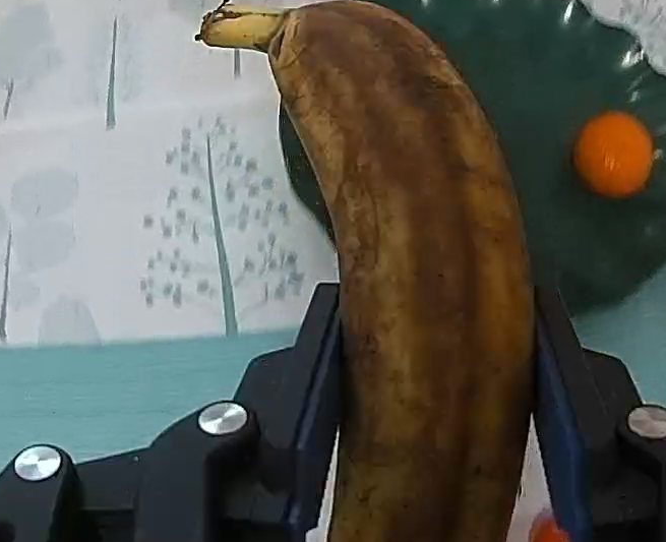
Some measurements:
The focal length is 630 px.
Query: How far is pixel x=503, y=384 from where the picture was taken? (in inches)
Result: 3.8 inches
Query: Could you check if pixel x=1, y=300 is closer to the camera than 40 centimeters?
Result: yes
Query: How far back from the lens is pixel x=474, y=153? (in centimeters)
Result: 10.8 centimeters
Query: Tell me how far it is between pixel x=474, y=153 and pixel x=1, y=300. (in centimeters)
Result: 29.4 centimeters
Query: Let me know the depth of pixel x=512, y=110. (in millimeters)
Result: 350 millimeters
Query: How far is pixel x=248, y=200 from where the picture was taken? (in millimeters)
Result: 336 millimeters
